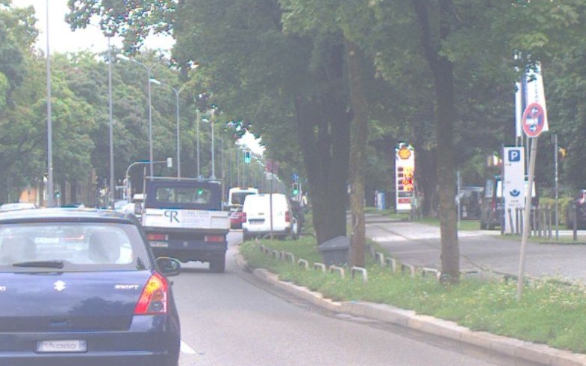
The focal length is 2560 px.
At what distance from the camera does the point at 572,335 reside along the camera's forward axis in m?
25.7

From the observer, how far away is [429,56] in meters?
36.5

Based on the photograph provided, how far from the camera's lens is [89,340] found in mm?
16874

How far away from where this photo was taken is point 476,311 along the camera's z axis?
3104 cm

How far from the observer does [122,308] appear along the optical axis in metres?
17.0

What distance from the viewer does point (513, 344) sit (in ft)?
87.2

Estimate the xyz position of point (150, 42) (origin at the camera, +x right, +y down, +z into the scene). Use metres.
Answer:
(-3.36, -3.31, 60.46)

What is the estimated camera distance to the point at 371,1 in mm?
35954

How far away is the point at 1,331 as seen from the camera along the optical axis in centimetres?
1694

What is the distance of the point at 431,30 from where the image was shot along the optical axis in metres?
35.7
